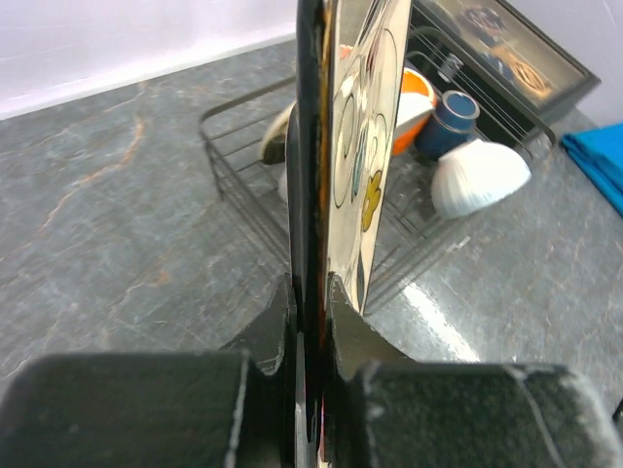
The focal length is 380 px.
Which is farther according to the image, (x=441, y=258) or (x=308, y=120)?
(x=441, y=258)

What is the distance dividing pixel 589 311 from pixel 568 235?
123 millimetres

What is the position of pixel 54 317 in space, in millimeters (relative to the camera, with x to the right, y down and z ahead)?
(-246, 77, 354)

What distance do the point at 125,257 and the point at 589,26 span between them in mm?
914

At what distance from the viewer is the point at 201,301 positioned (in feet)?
1.302

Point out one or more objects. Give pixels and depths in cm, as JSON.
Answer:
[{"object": "orange cup", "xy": [414, 97], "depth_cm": 35.6}, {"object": "blue cloth", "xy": [599, 157], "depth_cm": 65.3}, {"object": "white bowl", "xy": [482, 175], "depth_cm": 42.8}, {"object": "dish rack", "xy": [235, 166], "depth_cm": 48.8}, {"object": "dark blue mug", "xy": [448, 117], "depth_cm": 49.2}]

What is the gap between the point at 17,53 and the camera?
418mm

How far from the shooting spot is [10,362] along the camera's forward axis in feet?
1.082

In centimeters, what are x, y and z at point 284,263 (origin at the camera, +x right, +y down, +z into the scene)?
(-3.7, 3.3, 44.1)

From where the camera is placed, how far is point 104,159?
1.457 feet

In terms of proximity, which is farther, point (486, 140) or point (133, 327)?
point (486, 140)

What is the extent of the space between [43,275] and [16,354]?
0.075 metres

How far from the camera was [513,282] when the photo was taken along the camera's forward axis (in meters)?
0.515

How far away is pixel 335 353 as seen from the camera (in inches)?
2.97

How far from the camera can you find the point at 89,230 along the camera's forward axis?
1.315 ft

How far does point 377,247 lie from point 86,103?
408mm

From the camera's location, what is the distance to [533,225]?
1.894 ft

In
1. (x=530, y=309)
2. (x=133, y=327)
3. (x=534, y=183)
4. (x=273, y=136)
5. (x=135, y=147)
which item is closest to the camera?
(x=133, y=327)
